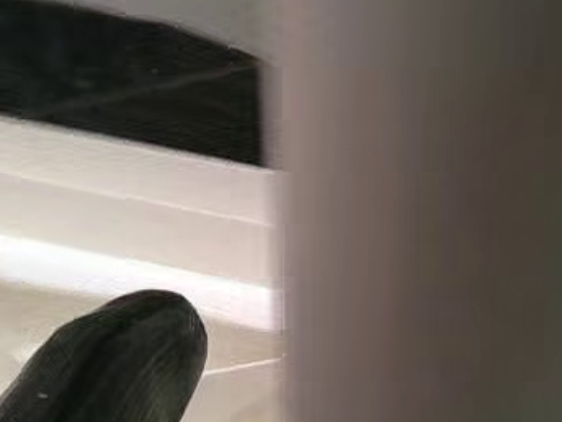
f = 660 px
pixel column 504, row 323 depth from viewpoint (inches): 1.9
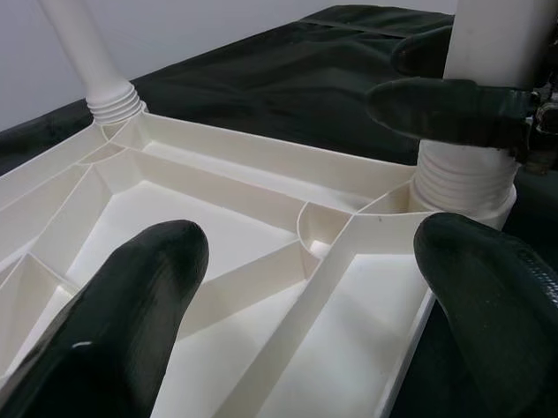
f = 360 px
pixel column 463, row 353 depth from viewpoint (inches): 3.1
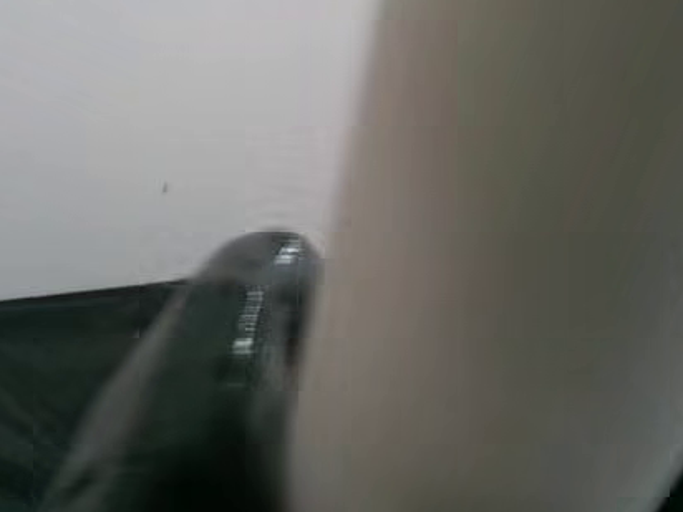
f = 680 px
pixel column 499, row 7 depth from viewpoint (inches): 2.2
